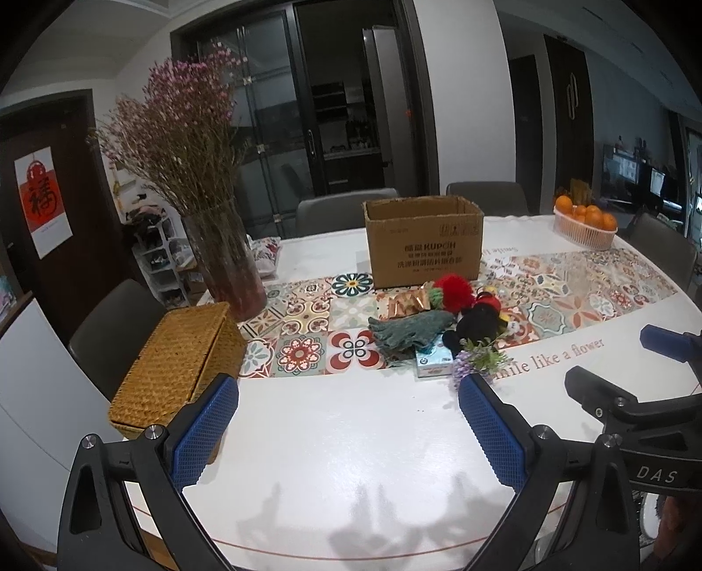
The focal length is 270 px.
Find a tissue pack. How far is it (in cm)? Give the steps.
Position in the image: (432, 363)
Endpoints: (432, 342), (436, 376)
Apparent size = √((436 − 432)² + (376 − 342)²) = 34 px
True size ≈ 4.9 cm
Depth = focal length × true size / apparent size = 270 × 4.9 / 34 = 38.9 cm
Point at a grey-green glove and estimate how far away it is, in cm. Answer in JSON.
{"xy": [408, 334], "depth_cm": 37.5}
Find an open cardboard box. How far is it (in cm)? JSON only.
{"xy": [423, 240], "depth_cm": 49.6}
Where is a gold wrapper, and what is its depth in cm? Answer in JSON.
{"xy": [403, 303], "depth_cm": 47.3}
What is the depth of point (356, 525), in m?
0.213
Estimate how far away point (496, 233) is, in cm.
73.0
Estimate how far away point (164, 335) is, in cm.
38.6
